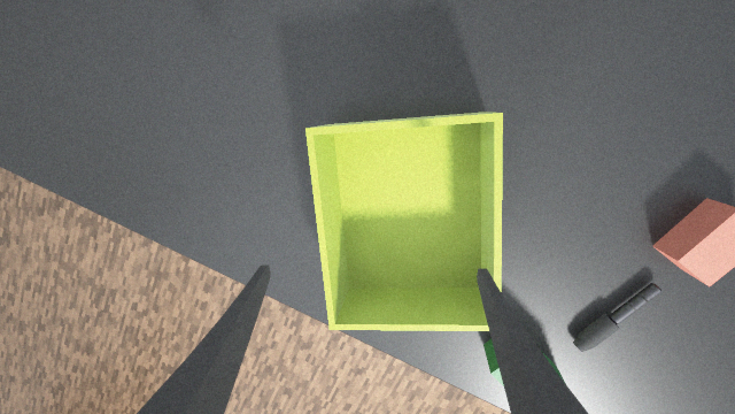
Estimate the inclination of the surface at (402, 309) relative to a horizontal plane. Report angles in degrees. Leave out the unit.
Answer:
90
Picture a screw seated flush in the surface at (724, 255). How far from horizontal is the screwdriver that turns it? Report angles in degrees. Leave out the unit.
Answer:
90
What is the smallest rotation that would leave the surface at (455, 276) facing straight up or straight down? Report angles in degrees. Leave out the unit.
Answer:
0
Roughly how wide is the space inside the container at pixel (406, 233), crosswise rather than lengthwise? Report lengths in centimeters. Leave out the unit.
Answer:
8
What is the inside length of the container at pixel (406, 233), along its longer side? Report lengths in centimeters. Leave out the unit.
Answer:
10
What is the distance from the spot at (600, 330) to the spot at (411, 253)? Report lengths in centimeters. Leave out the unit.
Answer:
11
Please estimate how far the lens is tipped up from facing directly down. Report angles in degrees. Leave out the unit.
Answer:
17
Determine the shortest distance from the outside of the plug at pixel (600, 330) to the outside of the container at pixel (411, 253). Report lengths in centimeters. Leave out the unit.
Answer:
6
